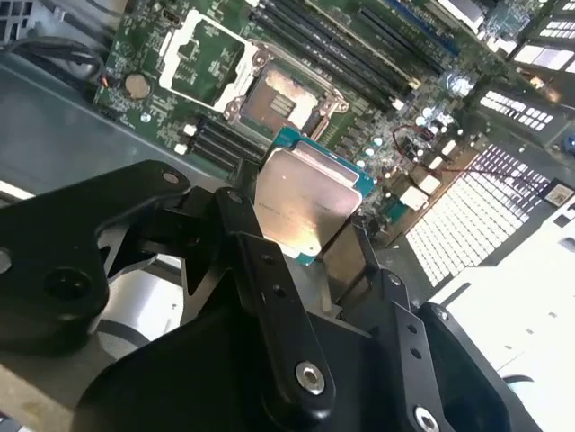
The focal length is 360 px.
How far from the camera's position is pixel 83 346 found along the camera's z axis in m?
0.061

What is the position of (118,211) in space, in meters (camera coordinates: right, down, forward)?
(-0.039, -0.001, 0.082)

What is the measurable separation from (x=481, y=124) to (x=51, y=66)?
382mm

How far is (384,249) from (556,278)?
0.984 feet

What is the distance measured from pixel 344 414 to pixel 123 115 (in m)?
0.323

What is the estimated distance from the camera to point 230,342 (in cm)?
7.2

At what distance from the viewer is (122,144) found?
0.314 meters

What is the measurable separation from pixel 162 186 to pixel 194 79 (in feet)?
0.775

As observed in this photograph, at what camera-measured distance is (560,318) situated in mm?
508

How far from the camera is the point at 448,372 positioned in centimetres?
9.8

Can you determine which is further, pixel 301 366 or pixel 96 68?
pixel 96 68

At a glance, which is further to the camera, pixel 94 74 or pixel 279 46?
pixel 94 74

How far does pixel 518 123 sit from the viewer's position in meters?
0.257

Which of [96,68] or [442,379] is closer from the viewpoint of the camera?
[442,379]

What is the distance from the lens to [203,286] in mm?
95

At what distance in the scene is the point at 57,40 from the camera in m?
0.299

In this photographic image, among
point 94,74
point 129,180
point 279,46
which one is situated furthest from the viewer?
point 94,74

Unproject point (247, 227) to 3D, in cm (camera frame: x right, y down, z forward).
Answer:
(-1.1, 0.3, 9.8)

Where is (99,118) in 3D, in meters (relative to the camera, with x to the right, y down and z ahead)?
(-0.165, -0.085, 0.310)

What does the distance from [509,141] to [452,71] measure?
0.258 ft

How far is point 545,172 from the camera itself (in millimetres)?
240

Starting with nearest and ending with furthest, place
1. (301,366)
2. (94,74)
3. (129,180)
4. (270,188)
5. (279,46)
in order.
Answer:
(301,366) < (129,180) < (270,188) < (279,46) < (94,74)

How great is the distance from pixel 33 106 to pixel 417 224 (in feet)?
1.154
